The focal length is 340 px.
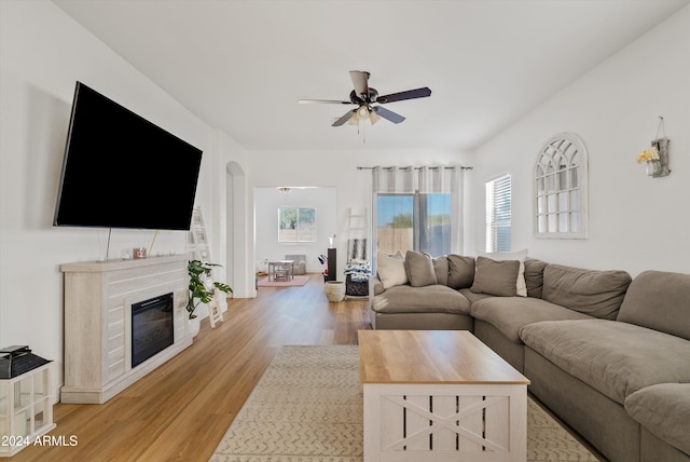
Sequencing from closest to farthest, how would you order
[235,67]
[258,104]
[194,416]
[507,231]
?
[194,416], [235,67], [258,104], [507,231]

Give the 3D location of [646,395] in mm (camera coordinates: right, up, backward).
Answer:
(1306, -713, -1481)

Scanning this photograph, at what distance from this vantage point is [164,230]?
3619 millimetres

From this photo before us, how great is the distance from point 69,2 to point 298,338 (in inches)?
136

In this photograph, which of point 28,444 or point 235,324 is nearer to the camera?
point 28,444

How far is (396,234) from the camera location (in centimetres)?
639

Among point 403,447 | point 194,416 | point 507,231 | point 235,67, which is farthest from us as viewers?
point 507,231

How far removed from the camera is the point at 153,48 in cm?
284

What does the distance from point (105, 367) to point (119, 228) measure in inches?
40.8

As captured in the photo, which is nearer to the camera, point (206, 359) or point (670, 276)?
point (670, 276)

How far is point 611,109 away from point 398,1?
2167 millimetres

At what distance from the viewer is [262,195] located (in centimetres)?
1070

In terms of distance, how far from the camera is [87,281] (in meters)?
2.41

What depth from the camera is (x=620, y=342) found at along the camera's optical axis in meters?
1.94

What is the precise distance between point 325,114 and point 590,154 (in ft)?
9.77

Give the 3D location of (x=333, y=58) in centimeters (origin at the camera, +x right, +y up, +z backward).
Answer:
(-10, 151, -300)

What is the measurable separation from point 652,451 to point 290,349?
2.77 metres

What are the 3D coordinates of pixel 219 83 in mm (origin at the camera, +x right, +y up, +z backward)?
(-1287, 1508, -3502)

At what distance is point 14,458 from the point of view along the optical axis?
5.90 ft

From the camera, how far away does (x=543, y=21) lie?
8.09ft

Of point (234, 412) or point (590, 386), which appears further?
point (234, 412)

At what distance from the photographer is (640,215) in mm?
2719

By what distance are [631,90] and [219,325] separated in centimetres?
494
